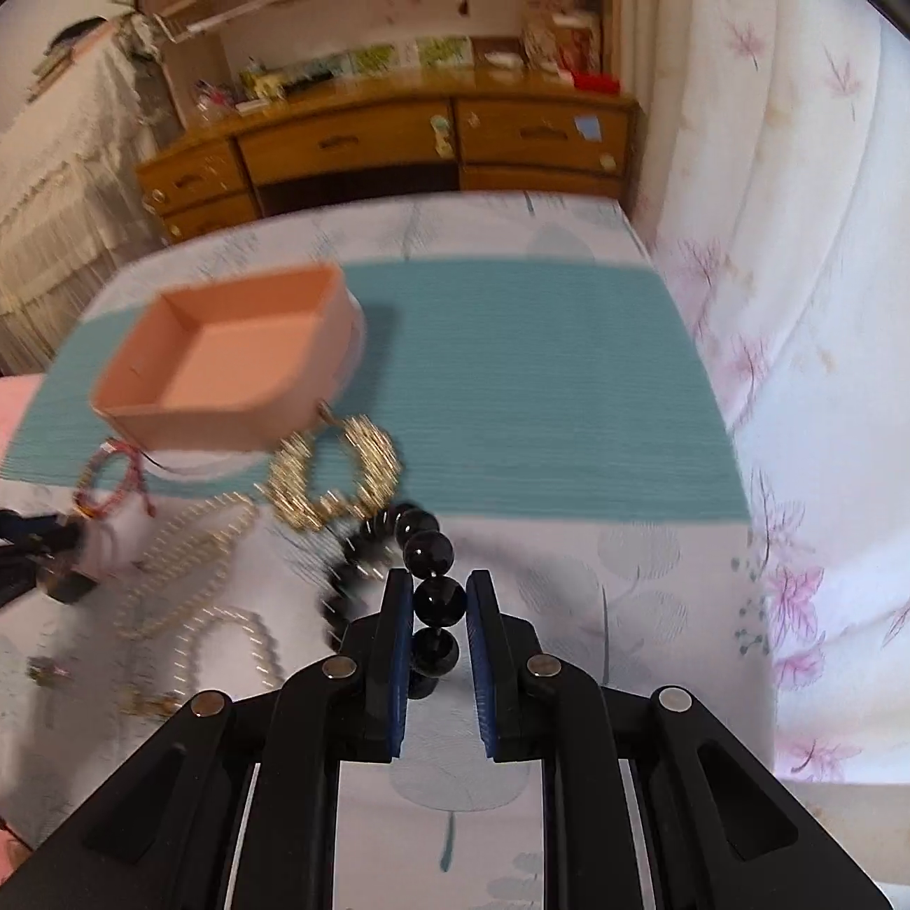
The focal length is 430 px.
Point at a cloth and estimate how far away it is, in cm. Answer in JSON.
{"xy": [626, 594], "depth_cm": 18.2}
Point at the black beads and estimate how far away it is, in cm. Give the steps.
Location: (418, 553)
Endpoints: (403, 559), (452, 548)
Apparent size = sqrt((452 - 403)^2 + (559 - 548)^2) = 50 px
Real size: about 1.4 cm
Depth = focal length * real size / apparent size = 430 * 1.4 / 50 = 12.0 cm
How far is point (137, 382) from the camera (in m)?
0.27
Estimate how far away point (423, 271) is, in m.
0.32
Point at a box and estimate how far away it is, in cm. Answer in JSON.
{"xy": [236, 362], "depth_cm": 28.5}
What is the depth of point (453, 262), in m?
0.32
